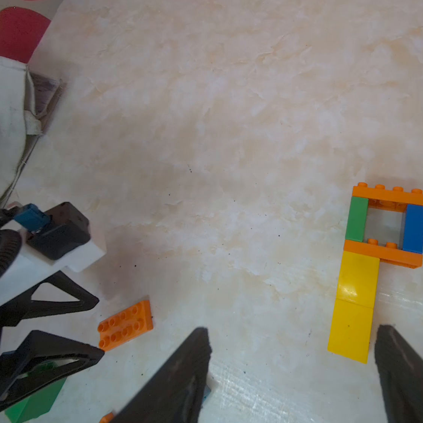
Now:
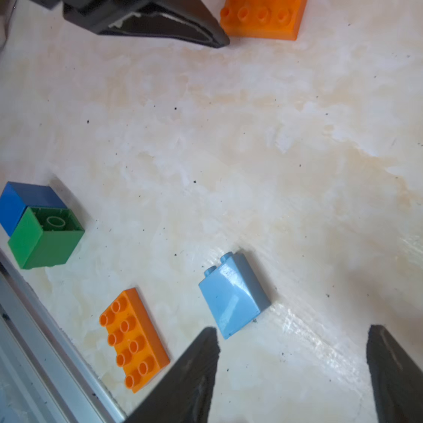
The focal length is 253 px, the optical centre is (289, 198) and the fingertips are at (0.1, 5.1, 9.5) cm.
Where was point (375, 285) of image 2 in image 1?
[269, 356]
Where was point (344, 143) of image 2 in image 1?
[240, 270]
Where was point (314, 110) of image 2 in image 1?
[222, 252]
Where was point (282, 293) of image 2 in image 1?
[217, 380]
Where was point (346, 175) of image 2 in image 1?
[244, 289]
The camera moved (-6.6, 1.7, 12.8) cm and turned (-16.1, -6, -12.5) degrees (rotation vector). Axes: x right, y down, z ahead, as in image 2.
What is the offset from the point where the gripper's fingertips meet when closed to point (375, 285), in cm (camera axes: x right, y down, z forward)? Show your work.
Same point in image 1: (269, 356)
Lens distortion: small
With the camera's turn undone = (269, 356) rotated by (16.1, 6, 12.5) degrees = (274, 266)
Parallax in x = 274 - 375 = -101 px
Pixels from centre = 274 - 289 = -15 px
Depth = (focal length * move right - pixels from centre * move ahead) / parallax = (253 * (-6.6) - (-15) * 12.8) / (-101) = (-1669.8 - (-192)) / (-101) = -1477.8 / (-101) = 14.6 cm
Right of the camera ~ 5.0 cm
Down from the camera ~ 4.7 cm
From the fingertips = (right, down, depth) - fingertips = (5.0, 4.7, 14.6) - (0.1, 5.1, 9.5) = (4.9, -0.4, 5.1) cm
Between the fingers? no
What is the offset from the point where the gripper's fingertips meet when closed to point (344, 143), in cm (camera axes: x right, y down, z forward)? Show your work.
Same point in image 1: (240, 270)
Lens distortion: small
With the camera's turn undone = (240, 270) rotated by (16.1, 6, 12.5) degrees = (262, 188)
Parallax in x = 262 - 344 = -82 px
Pixels from centre = 262 - 289 = -27 px
Depth = (focal length * move right - pixels from centre * move ahead) / parallax = (253 * (-6.6) - (-27) * 12.8) / (-82) = (-1669.8 - (-345.6)) / (-82) = -1324.2 / (-82) = 16.1 cm
Right of the camera ~ 3.5 cm
Down from the camera ~ -3.3 cm
From the fingertips = (right, down, depth) - fingertips = (3.5, -3.3, 16.1) - (0.1, 5.1, 9.5) = (3.4, -8.4, 6.6) cm
Between the fingers? no
